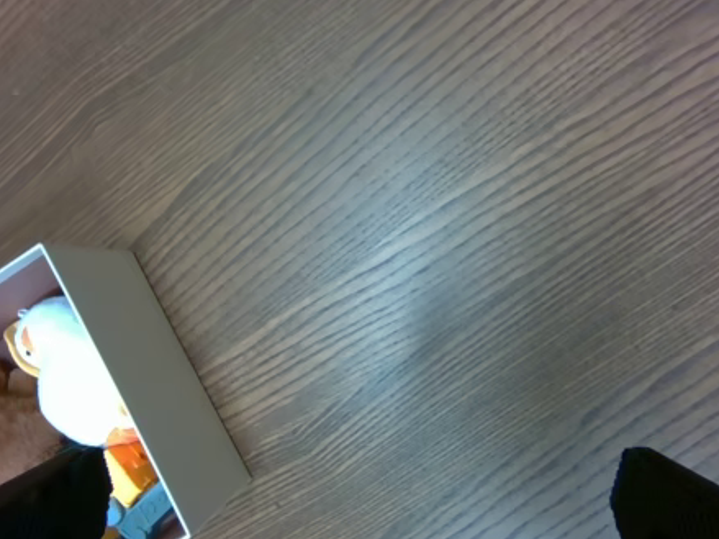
How much lateral travel brings the tool tip in line with the white duck-ish toy at pixel <49, 341>? A rough figure will do.
Answer: My estimate is 195 millimetres left.
Camera-to-white duck-ish toy at pixel <49, 341> range? A rough figure will do.
Answer: It's 337 millimetres away.
